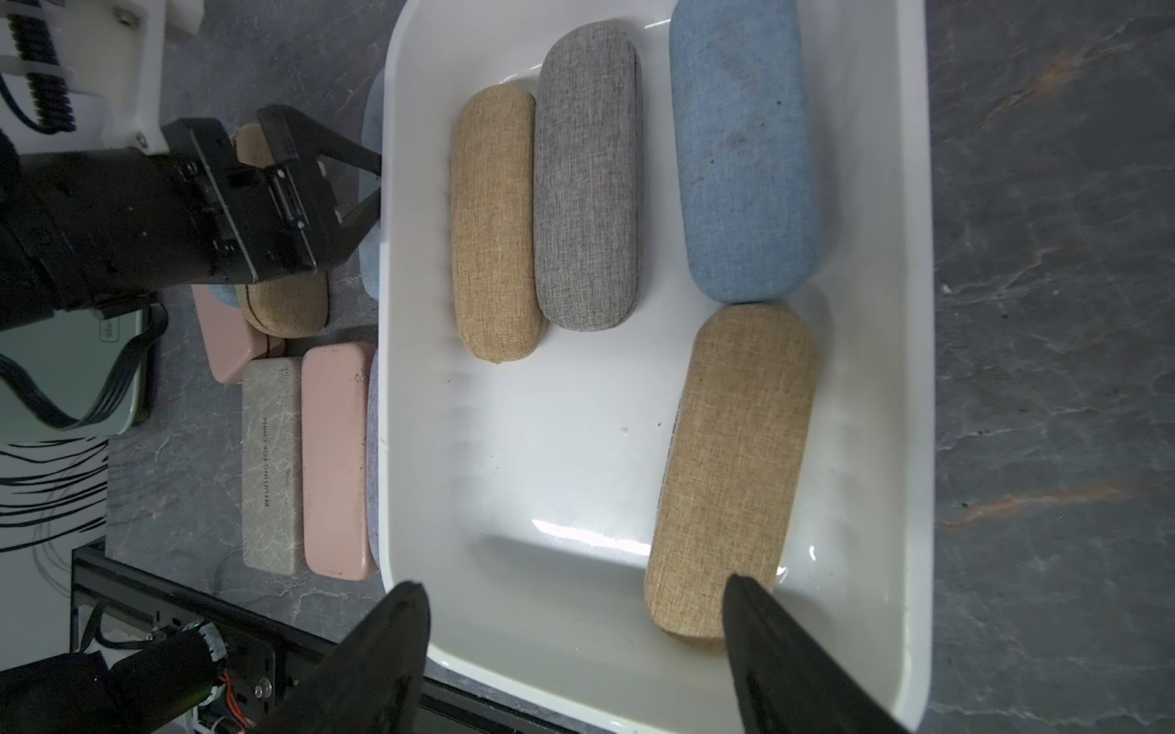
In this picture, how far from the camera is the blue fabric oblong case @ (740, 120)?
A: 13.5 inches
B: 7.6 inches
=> B
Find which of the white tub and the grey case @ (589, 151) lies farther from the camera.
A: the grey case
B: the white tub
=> B
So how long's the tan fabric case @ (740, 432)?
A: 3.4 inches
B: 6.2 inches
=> B
